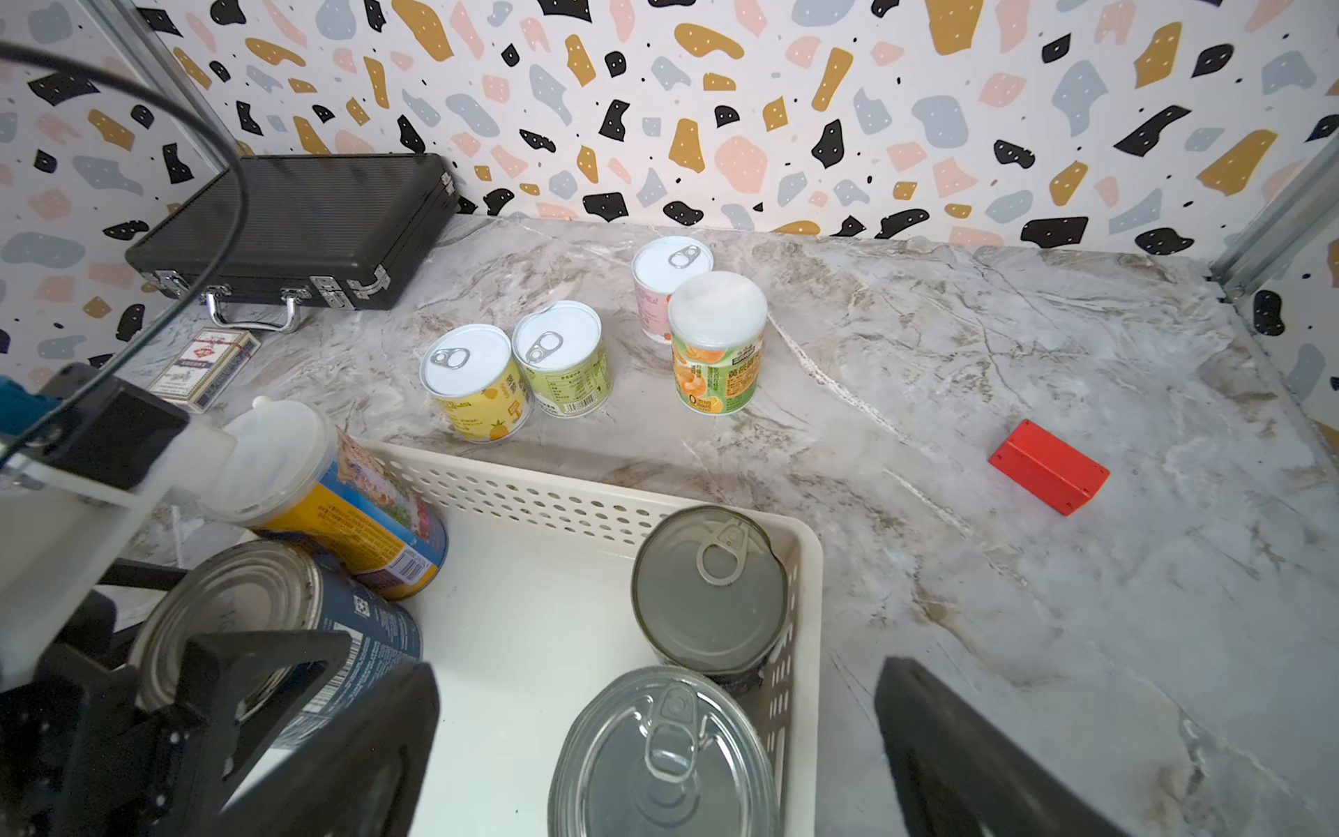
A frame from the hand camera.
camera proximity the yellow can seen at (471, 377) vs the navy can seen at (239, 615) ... navy can
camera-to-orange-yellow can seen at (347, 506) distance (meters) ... 0.262
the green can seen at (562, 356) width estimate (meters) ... 0.070
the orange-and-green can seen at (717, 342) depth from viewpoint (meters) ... 0.342
